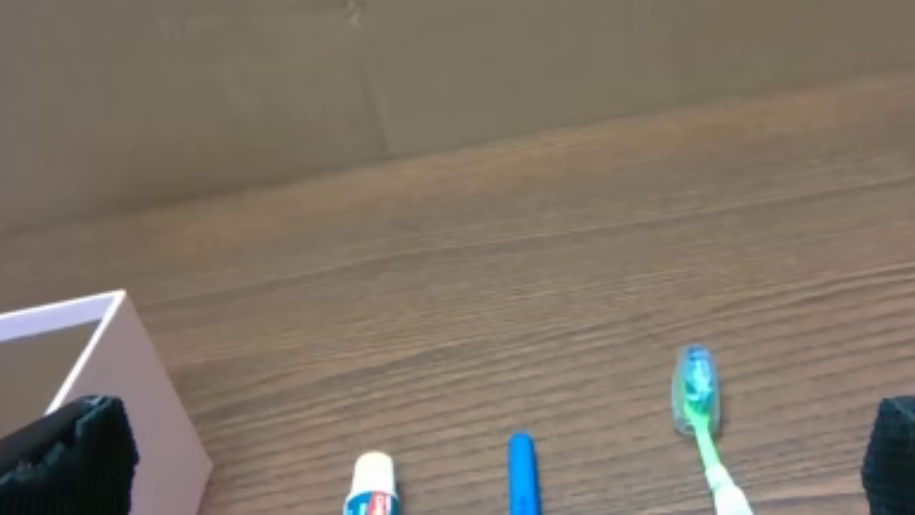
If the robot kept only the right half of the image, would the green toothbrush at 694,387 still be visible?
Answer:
yes
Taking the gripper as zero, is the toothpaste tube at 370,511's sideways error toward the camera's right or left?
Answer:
left
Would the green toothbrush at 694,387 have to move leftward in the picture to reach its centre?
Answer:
yes
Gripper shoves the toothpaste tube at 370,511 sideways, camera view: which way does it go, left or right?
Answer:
left
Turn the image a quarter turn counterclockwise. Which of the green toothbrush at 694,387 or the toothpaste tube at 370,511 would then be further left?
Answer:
the green toothbrush
